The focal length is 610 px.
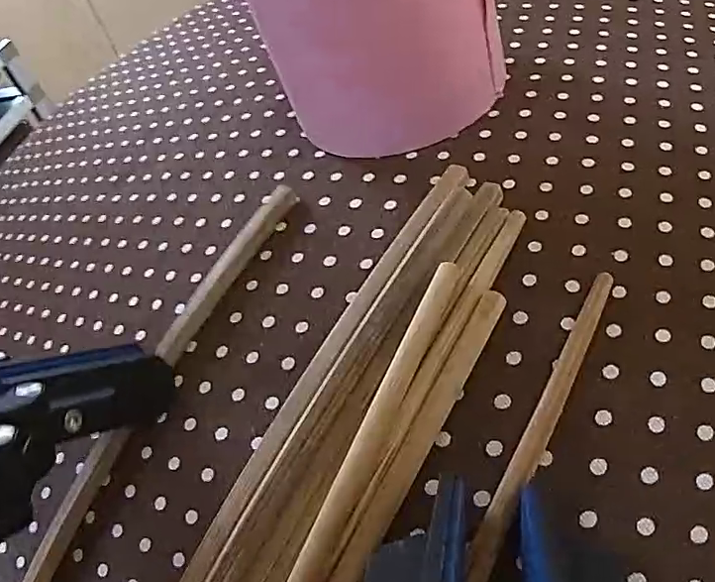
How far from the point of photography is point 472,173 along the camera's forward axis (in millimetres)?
188

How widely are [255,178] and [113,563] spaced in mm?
139

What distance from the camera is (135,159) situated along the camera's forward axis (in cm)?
26.5

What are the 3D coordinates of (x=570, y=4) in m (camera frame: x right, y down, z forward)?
(0.089, -0.131, 0.243)

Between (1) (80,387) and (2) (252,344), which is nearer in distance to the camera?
(1) (80,387)

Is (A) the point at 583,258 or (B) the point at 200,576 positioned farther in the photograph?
(A) the point at 583,258

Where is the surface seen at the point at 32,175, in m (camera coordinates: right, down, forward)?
(-0.184, -0.066, 0.304)

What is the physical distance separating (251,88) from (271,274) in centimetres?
12.1

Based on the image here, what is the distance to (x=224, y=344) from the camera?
0.18 m

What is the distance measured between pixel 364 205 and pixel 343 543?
0.11 m

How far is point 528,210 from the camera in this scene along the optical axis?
17.2cm

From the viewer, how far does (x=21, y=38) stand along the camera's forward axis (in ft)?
4.27

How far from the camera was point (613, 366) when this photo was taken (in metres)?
0.14

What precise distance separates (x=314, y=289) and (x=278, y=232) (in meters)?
0.03

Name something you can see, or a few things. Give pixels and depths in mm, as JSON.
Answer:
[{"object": "lone tan chopstick", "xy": [561, 373], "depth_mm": 137}]

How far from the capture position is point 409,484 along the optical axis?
0.427 feet

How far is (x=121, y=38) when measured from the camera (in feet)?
5.19
